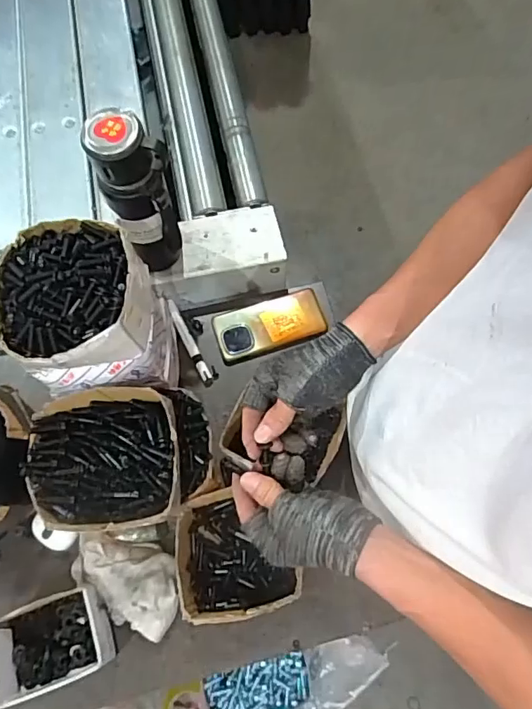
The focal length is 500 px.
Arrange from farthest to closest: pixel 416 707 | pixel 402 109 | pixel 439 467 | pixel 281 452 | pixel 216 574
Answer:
pixel 402 109, pixel 416 707, pixel 216 574, pixel 281 452, pixel 439 467

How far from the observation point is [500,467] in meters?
0.331

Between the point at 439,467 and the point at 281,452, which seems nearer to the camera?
the point at 439,467

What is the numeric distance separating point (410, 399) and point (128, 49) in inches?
33.41

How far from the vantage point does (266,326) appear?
2.483 feet

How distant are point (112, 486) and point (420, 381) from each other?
14.15 inches

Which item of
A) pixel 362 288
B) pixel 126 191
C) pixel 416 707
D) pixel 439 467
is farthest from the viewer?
pixel 362 288

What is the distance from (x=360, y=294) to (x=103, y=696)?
124.8cm

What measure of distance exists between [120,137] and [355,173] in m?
1.441

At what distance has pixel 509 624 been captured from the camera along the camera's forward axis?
380 millimetres

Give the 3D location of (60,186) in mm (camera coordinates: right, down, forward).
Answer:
(-329, -270, 802)

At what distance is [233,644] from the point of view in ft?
2.062

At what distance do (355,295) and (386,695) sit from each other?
3.453ft

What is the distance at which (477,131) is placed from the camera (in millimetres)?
1924

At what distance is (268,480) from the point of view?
1.590 feet

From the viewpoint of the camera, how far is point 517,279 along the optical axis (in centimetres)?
31.5

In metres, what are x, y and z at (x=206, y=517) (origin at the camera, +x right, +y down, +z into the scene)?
(-0.079, 0.216, 0.670)

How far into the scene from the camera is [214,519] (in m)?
0.669

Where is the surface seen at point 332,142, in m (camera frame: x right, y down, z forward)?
(0.241, -0.776, 1.807)

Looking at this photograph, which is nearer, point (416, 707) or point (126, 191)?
point (126, 191)

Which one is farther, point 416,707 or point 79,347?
point 416,707

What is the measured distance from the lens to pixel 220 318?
769mm

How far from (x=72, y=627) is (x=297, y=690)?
451 mm
